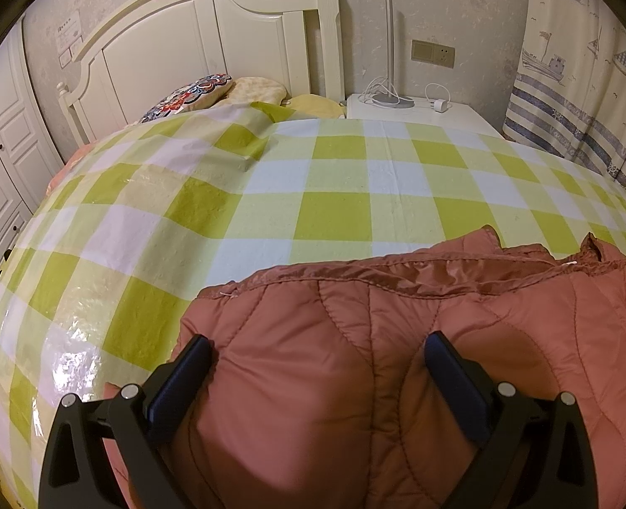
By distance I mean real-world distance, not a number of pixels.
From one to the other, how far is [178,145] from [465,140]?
345 mm

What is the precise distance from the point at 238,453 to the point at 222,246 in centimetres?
15.1

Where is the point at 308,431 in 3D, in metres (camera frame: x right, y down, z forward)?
(-0.002, 0.063, 0.078)

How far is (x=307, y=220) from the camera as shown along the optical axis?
20.2 cm

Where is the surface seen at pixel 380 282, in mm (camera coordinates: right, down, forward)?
(34, 14, 129)

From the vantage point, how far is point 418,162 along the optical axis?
0.243 meters

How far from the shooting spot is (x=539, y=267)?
122mm

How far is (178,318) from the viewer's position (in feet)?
0.521

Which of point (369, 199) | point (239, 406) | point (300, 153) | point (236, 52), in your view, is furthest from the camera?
point (236, 52)

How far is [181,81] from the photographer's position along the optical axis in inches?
33.15

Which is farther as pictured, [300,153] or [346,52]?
[346,52]

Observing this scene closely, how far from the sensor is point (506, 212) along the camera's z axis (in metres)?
0.191

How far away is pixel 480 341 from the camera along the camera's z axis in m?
0.101

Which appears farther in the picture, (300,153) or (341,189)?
(300,153)

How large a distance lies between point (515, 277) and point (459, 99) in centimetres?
107.3

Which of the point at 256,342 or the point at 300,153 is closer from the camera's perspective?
the point at 256,342

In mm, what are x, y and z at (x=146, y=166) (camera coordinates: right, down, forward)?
(-165, -89, 209)

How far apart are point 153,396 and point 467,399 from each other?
0.105 metres

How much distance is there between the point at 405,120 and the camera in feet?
2.224

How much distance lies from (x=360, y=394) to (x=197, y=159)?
0.247m

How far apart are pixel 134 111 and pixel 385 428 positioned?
149.8 centimetres

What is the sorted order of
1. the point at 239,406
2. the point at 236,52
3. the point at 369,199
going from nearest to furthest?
the point at 239,406 < the point at 369,199 < the point at 236,52

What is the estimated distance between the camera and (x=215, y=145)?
0.828 ft
